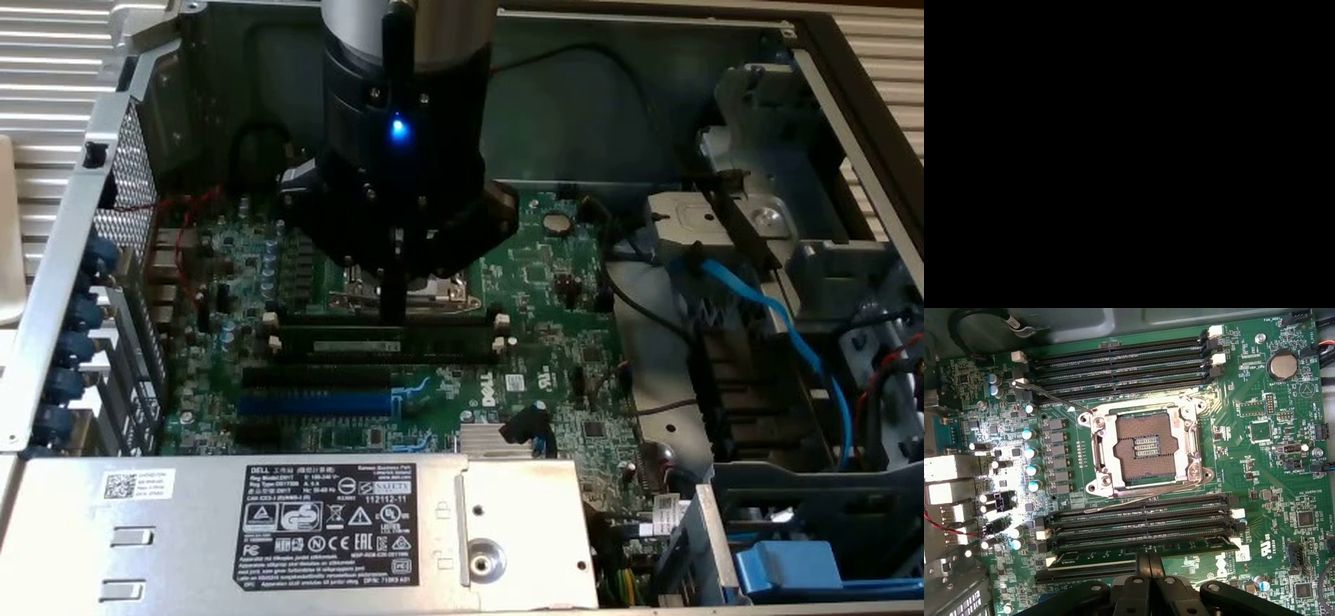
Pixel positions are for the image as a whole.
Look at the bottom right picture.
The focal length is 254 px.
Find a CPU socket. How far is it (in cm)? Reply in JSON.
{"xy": [1145, 445], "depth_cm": 20.3}
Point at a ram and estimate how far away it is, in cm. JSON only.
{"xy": [1094, 557], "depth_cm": 19.0}
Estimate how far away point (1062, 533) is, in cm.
20.7
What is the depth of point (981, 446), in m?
0.204
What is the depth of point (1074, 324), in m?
0.190
